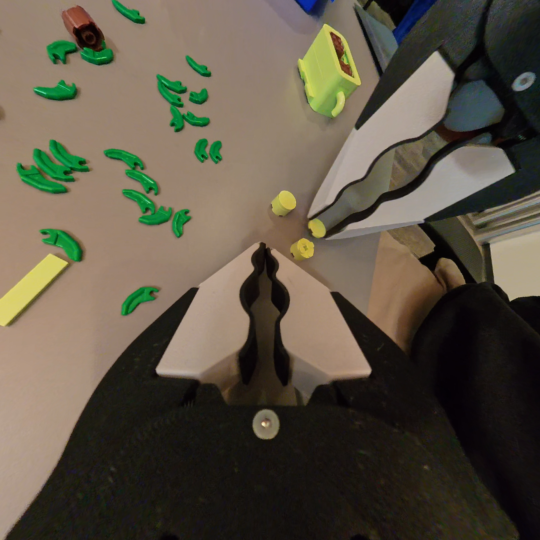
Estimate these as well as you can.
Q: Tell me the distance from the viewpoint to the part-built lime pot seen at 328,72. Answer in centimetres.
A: 22.3
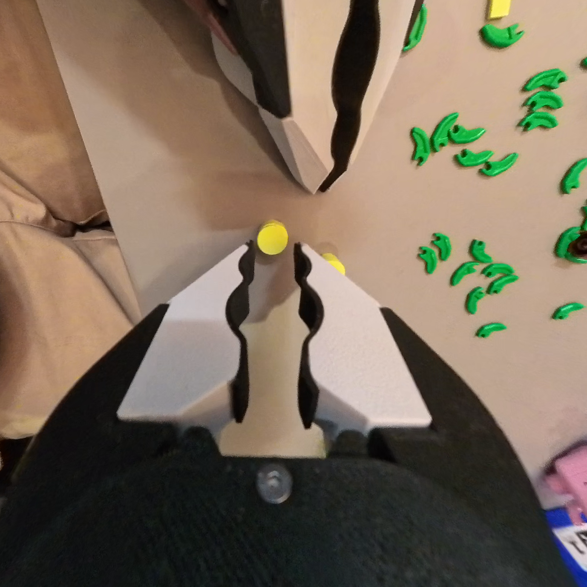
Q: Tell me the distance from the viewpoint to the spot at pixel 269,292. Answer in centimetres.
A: 18.9
